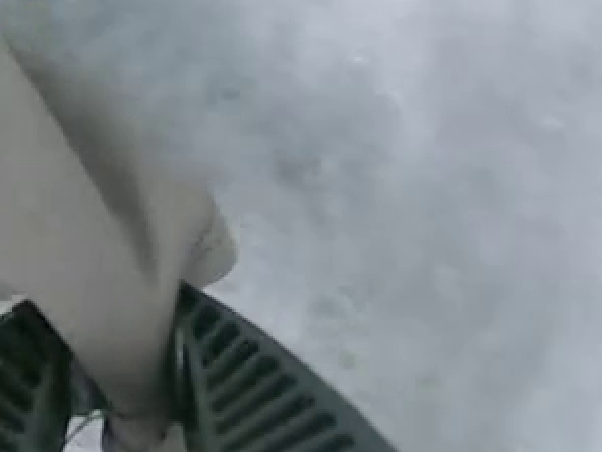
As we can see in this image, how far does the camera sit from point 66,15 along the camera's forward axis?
218 mm

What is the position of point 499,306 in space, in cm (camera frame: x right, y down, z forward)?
(5.7, 2.3, 28.1)

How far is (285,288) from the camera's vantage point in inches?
10.08

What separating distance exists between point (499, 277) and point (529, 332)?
0.068 feet

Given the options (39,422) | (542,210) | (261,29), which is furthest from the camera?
(542,210)

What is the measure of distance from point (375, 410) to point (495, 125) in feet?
0.290

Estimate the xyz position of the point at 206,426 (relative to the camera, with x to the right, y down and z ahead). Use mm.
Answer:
(-11, 23, 105)

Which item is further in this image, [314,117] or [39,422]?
[314,117]

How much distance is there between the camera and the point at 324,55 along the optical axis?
243 mm

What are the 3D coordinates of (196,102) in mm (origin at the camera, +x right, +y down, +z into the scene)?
(-27, -32, 235)

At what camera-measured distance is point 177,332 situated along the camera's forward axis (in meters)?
0.125

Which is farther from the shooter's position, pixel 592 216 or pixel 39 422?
pixel 592 216

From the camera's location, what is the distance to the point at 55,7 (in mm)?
217

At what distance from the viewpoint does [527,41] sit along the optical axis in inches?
10.35

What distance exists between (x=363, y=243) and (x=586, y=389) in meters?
0.091

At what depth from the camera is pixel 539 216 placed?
0.278 m

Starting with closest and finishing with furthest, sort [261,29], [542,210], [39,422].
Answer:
[39,422]
[261,29]
[542,210]

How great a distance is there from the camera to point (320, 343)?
263 millimetres

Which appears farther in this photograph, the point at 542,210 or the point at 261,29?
the point at 542,210

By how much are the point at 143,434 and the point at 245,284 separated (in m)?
0.124

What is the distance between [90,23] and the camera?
0.723 feet

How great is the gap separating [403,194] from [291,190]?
0.108 feet
